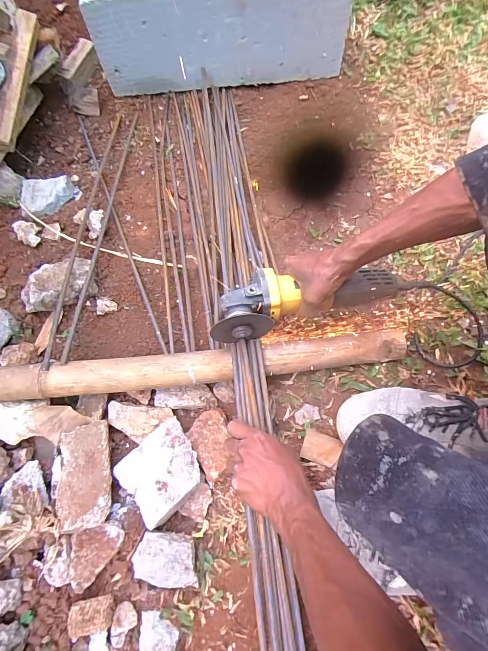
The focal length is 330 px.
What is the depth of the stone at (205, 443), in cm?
49.2
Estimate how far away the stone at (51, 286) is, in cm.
58.0
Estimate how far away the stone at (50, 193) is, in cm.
70.7
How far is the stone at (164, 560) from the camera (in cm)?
41.8
